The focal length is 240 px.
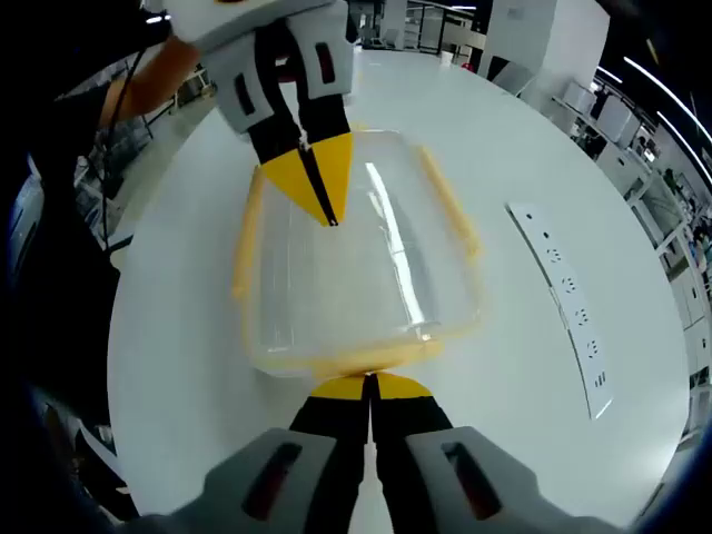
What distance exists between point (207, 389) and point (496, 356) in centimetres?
25.6

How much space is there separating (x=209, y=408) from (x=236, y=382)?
0.041 metres

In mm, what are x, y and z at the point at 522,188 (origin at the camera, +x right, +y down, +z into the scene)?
(238, -128, 293)

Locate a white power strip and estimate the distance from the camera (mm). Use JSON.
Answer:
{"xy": [562, 300], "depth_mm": 199}

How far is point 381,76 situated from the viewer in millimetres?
583

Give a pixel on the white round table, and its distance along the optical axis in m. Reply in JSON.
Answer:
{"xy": [534, 134], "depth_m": 0.437}

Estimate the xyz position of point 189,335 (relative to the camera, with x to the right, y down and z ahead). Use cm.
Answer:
(-17.5, 6.3, 17.4)

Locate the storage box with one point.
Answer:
(362, 273)

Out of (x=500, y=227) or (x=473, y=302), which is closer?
(x=473, y=302)

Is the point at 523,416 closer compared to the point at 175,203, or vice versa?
the point at 523,416

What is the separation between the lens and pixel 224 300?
0.637 ft

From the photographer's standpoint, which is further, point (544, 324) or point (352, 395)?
point (544, 324)

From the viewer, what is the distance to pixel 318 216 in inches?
4.88

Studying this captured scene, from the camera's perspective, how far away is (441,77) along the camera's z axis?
65.0cm

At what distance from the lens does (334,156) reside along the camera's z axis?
0.107 metres

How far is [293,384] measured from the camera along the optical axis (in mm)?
162

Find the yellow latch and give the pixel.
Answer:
(356, 358)

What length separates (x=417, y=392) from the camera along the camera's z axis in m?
0.085

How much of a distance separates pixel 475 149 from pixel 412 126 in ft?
0.399

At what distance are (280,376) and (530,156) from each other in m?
0.548

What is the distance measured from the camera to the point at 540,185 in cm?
30.5
